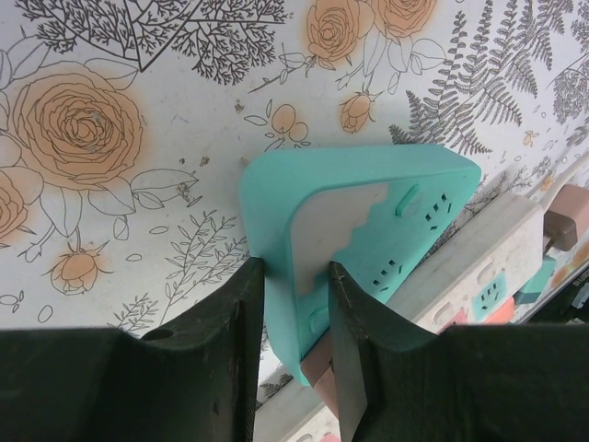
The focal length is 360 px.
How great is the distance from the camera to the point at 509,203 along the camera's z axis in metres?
0.25

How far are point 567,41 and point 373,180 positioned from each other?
200 millimetres

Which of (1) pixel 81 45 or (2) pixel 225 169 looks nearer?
(1) pixel 81 45

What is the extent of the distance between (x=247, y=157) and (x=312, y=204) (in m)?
0.05

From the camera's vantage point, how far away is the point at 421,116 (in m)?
0.20

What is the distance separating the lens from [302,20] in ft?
0.47

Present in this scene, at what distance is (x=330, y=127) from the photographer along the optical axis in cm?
17.1

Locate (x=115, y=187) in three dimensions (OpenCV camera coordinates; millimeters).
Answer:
(-66, -13, 135)

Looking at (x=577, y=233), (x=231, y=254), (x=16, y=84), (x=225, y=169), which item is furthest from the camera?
(x=577, y=233)

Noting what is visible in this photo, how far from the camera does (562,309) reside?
0.45m

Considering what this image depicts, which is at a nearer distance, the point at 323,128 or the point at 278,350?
the point at 323,128

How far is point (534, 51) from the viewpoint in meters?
0.22

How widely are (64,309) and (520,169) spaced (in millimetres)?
303

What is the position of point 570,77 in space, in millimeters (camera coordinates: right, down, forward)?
(195, -100, 249)

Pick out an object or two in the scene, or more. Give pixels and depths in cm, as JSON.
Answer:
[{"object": "teal socket strip", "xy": [368, 212], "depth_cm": 14.6}, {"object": "plug", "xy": [322, 373], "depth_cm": 16.9}]

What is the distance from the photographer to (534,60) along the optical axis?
22.3 centimetres

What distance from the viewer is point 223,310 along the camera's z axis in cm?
9.0

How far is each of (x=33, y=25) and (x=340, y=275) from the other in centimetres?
12.0
